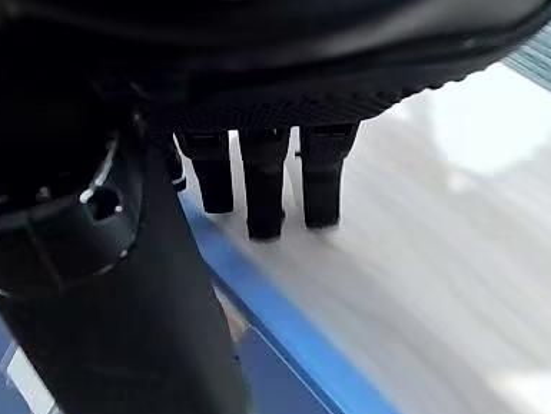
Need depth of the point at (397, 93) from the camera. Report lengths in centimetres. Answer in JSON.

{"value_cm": 7.1}

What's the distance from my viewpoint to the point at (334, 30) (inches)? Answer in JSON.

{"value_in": 2.1}

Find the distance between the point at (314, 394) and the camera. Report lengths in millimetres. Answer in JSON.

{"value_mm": 150}

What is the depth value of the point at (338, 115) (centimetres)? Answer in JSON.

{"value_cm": 7.7}

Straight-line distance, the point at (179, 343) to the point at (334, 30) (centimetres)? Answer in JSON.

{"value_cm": 4.6}

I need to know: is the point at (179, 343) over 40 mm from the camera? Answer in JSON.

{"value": true}

